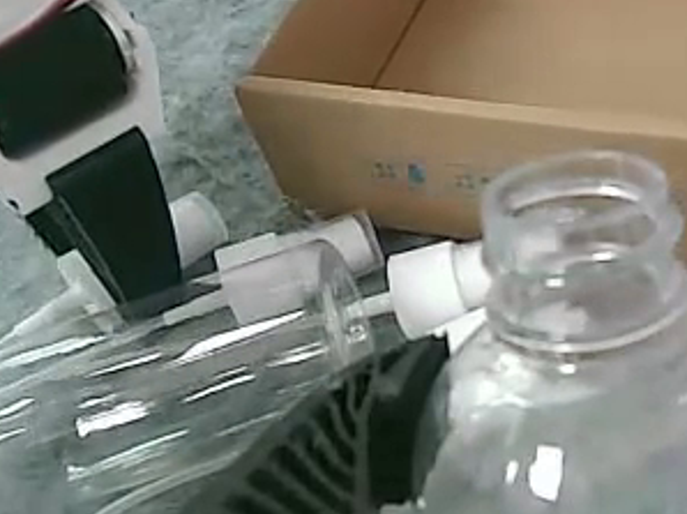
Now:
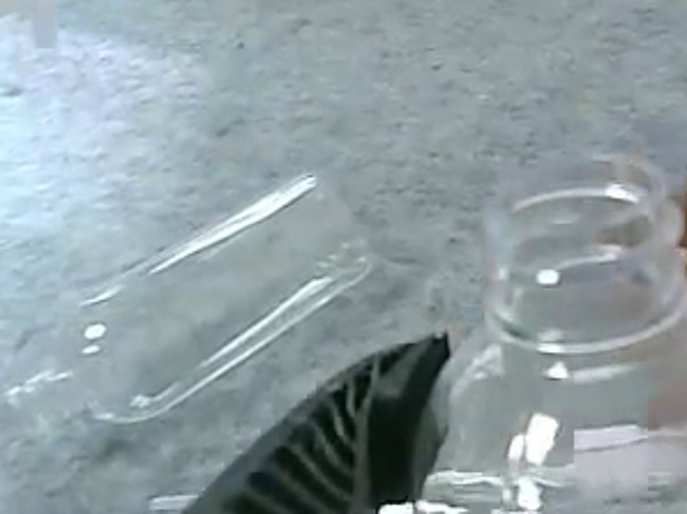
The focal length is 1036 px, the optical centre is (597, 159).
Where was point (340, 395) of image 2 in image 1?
on the gripper
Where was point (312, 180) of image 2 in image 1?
out of view
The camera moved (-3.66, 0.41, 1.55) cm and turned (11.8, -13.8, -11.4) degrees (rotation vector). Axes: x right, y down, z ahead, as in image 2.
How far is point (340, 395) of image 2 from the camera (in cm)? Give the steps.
In image 1: it moves with the camera, so can't triangulate
Estimated depth ≈ 11.1 cm
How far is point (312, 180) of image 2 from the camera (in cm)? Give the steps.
In image 1: out of view, so can't triangulate
Estimated depth ≈ 42.5 cm
